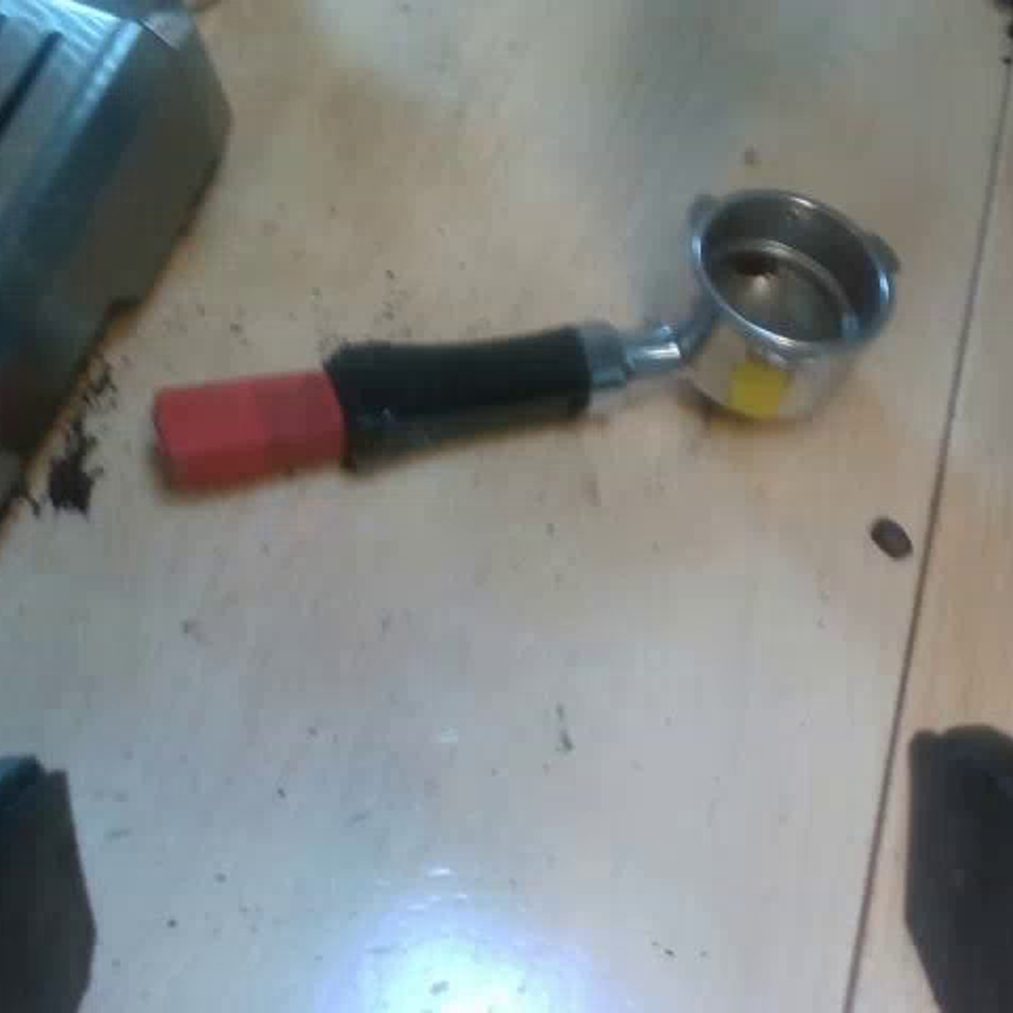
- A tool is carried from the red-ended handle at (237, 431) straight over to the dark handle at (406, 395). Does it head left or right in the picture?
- Right.
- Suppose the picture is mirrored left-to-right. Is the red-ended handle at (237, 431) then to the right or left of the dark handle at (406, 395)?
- Right.
